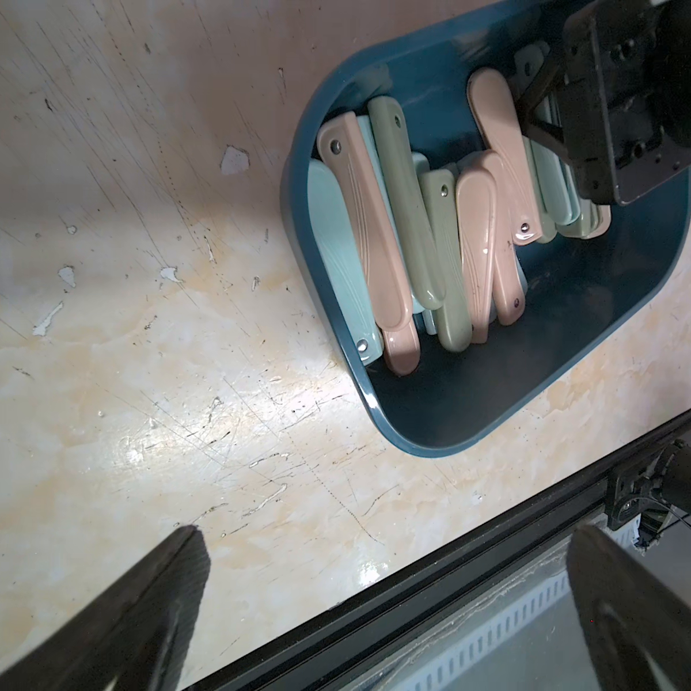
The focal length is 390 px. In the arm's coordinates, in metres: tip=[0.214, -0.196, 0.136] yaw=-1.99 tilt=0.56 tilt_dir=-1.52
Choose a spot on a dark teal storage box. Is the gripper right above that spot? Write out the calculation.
Dark teal storage box: at (437, 409)
Where the gripper would land: (264, 390)
Offset right in the image: about 0.077 m
Offset up in the image: about -0.009 m
Image right, in the arm's axes = (cos(yaw), sin(yaw)) = (cos(-1.99), sin(-1.99)) = (-0.407, -0.913)
Image up, in the arm's axes = (-sin(yaw), cos(yaw)) = (0.913, -0.407)
Move = offset right * image right + offset up * image up = 0.077 * (-0.407, -0.913) + (-0.009) * (0.913, -0.407) = (-0.040, -0.067) m
Target = tip + move = (0.214, -0.196) + (-0.040, -0.067) = (0.174, -0.263) m
Length of the move = sqrt((-0.040)^2 + (-0.067)^2) = 0.078 m
Lined up (within 0.02 m)? 0.078 >= 0.02, so no
